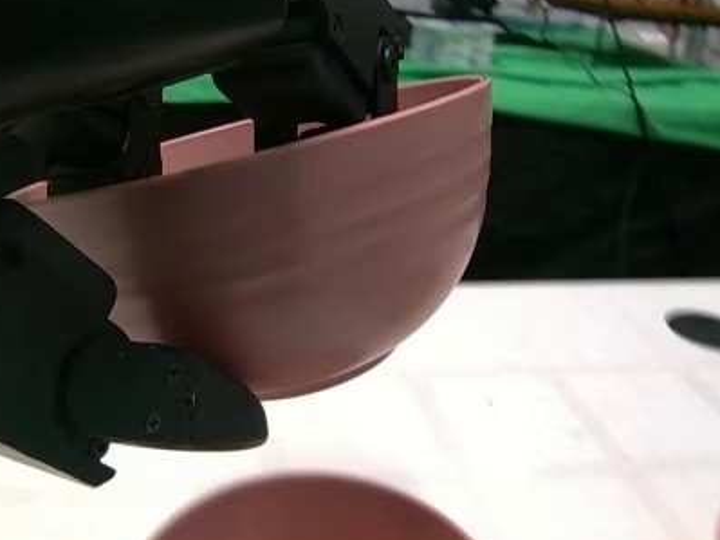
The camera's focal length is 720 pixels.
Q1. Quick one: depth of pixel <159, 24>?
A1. Somewhere near 2.7 inches.

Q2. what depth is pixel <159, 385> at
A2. Pixel <159, 385> sits about 4.4 inches away.

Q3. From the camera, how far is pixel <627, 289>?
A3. 23.7 inches or so.

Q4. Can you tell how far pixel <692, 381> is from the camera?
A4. About 18.8 inches from the camera.

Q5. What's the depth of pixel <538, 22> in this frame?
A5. Roughly 55.2 inches.

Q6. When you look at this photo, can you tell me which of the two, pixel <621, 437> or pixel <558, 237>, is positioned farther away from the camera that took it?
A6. I'd go with pixel <558, 237>.

